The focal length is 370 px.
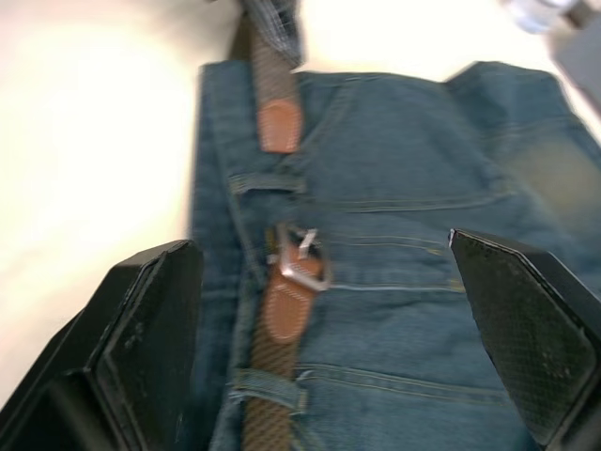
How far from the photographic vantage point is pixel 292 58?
0.940ft

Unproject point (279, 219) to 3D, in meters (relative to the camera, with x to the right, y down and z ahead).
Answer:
(-0.014, -0.002, 0.252)

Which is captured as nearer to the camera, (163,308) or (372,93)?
(163,308)

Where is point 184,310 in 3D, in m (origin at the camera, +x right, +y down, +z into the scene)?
(-0.026, 0.020, 0.084)

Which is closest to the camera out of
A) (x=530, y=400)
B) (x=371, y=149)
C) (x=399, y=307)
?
(x=530, y=400)

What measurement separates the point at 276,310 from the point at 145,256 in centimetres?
14.6

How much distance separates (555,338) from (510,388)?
0.02 meters

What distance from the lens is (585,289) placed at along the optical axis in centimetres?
6.4

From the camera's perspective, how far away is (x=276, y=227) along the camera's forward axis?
24.4cm

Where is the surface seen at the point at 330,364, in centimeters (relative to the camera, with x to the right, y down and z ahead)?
(1.8, 8.5, 22.2)

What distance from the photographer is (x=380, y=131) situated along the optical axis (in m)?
0.34

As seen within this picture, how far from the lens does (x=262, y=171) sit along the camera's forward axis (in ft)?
0.87

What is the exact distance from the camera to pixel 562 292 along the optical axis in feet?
0.21

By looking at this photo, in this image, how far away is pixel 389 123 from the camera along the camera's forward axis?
352 millimetres

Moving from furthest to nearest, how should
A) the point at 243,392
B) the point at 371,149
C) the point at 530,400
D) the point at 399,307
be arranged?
the point at 371,149 > the point at 399,307 > the point at 243,392 > the point at 530,400

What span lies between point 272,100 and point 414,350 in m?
0.21

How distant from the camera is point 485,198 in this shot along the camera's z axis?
342mm

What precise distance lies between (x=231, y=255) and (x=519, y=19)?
2.023 feet

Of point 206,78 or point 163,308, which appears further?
point 206,78

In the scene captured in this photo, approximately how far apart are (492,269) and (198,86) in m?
0.28

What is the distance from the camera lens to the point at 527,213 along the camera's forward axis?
0.35 metres

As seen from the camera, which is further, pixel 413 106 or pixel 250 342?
pixel 413 106

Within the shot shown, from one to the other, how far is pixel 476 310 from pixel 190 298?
0.07 metres
